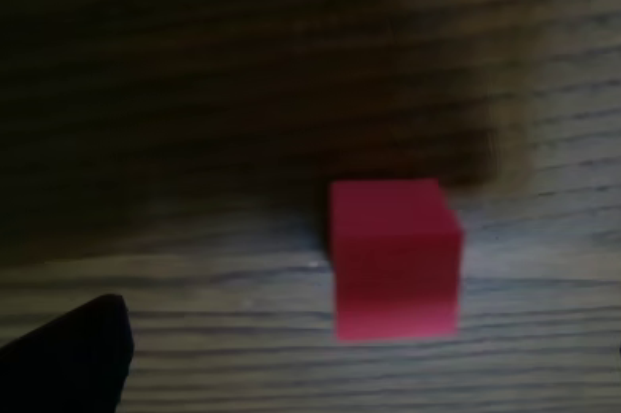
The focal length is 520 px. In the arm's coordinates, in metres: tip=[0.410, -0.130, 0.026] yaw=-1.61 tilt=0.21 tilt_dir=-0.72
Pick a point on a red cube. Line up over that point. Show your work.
Red cube: pixel (396, 258)
Going straight down, the gripper lands at: (368, 309)
Error right in the image ≈ 0.005 m
Error up in the image ≈ 0.011 m
Image right, in the arm's axes = (cos(yaw), sin(yaw)) = (cos(-1.61), sin(-1.61)) = (-0.039, -0.999)
Image up, in the arm's axes = (-sin(yaw), cos(yaw)) = (0.999, -0.039)
Move = error right × image right + error up × image up = 0.005 × (-0.039, -0.999) + 0.011 × (0.999, -0.039) = (0.011, -0.005) m
New position = tip + move = (0.410, -0.130) + (0.011, -0.005) = (0.421, -0.135) m
Distance to move = √(0.011² + (-0.005)²) = 0.012 m
Already lined up (within 0.02 m)? 0.012 < 0.02, so yes
